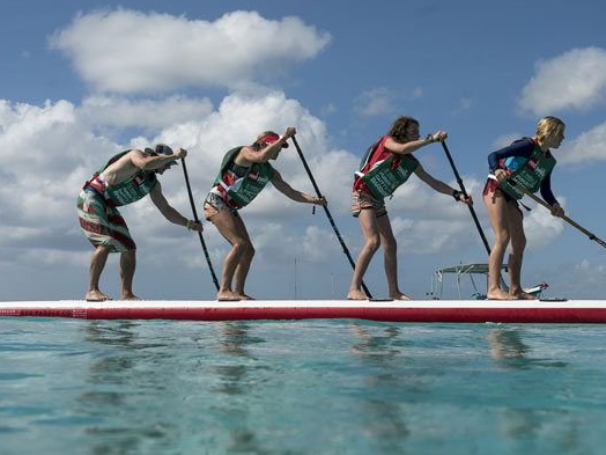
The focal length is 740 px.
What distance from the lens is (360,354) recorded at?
5237mm

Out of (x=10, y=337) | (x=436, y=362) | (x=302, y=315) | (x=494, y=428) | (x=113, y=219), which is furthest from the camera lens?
(x=113, y=219)

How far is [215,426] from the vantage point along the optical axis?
286cm

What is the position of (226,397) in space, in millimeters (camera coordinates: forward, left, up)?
(3501, 363, -807)

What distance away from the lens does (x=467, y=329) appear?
798 centimetres

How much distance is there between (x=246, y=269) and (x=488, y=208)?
12.2ft

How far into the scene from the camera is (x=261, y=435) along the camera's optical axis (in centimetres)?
269

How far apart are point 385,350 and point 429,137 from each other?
5011 mm

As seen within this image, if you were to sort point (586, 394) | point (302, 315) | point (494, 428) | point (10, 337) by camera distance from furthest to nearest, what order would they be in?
point (302, 315)
point (10, 337)
point (586, 394)
point (494, 428)

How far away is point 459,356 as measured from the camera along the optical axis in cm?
511

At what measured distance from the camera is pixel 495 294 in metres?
9.86

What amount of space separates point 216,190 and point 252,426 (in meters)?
8.60

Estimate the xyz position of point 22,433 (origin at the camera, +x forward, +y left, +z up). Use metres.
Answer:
(2.83, 1.06, -0.78)

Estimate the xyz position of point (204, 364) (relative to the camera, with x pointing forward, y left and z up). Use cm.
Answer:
(483, 64, -89)

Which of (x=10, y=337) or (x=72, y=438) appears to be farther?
(x=10, y=337)

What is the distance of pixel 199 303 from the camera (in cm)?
1071

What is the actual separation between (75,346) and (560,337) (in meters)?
4.38

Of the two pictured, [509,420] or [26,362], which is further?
[26,362]

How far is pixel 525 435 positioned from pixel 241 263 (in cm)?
878

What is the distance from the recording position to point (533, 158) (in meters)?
10.00

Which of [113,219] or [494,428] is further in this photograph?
[113,219]

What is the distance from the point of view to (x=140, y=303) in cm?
1119

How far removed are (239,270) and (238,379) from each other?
714cm
